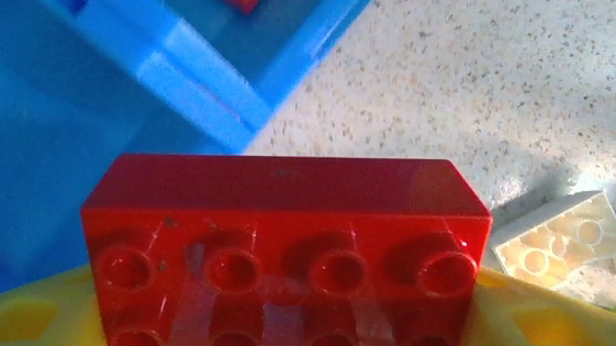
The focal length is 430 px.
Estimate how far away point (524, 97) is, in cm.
24.0
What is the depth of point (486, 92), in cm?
24.0
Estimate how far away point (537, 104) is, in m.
0.240
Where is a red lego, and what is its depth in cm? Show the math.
Location: (235, 260)
Opposite edges: (90, 257), (478, 265)
Size in the image = √((478 - 90)² + (265 - 257)²) = 388 px
Real size ≈ 6.2 cm
Depth = focal length · real size / size in the image = 430 · 6.2 / 388 = 6.9 cm
